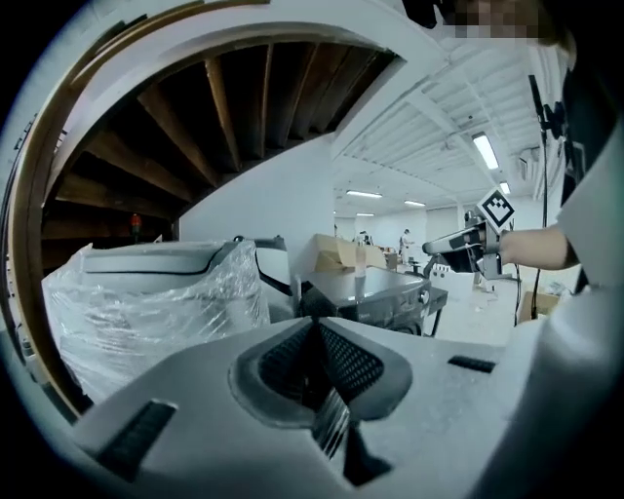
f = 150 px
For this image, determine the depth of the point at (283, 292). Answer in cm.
110.3 centimeters
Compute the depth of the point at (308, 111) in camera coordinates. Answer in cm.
103.4 centimeters
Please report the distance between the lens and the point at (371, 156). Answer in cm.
237.5 centimeters
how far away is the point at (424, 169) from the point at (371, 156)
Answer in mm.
1368 millimeters
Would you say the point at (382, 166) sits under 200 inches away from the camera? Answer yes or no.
yes
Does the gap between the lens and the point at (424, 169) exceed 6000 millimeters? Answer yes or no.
no
